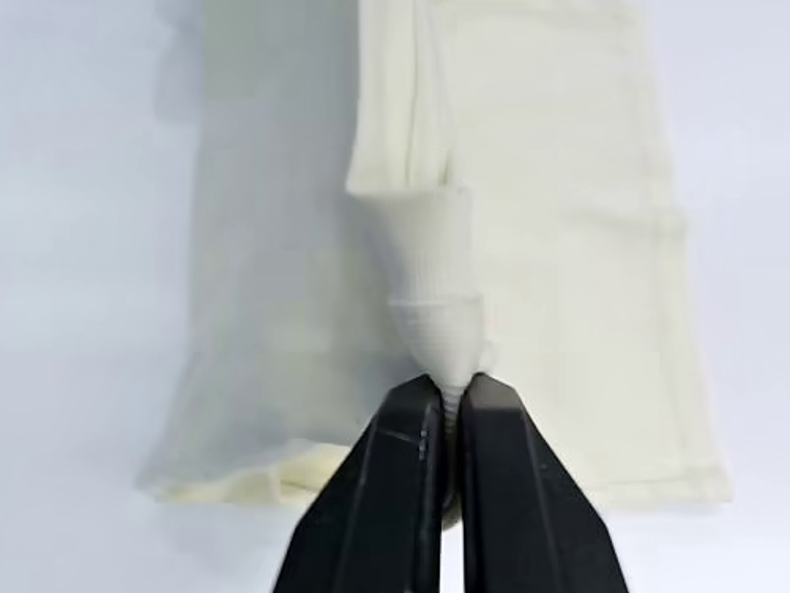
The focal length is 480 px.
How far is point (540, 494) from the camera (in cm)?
6.2
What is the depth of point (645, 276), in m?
0.278
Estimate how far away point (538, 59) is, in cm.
30.1
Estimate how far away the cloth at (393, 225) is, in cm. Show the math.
True size ≈ 26.9 cm
Edge pixels: (197, 223), (685, 229)
Size in the image = √((685 - 197)² + (229 - 223)²) = 488 px
Depth = focal length × true size / size in the image = 480 × 26.9 / 488 = 26.5 cm
